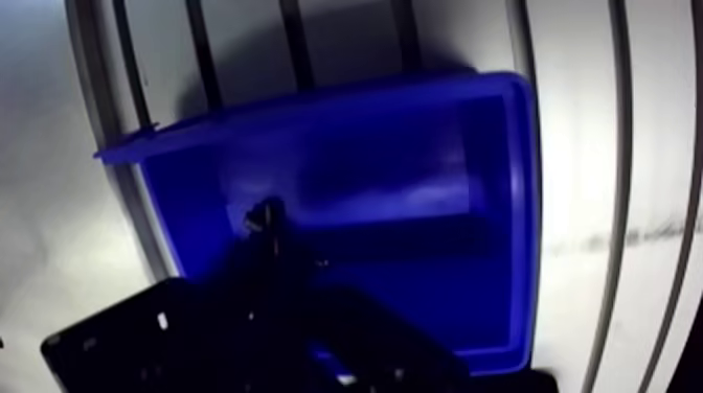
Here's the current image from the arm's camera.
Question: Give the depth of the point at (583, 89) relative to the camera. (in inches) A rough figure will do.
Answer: 6 inches, roughly.

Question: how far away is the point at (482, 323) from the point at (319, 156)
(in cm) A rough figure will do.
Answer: Estimated: 11 centimeters.

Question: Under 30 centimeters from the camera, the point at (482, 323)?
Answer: Yes.

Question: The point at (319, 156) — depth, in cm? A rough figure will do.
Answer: It's 19 centimeters away.

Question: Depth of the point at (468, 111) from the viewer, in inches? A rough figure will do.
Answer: It's 6 inches away.

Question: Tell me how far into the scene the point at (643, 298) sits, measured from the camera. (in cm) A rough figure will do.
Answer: Estimated at 18 centimeters.

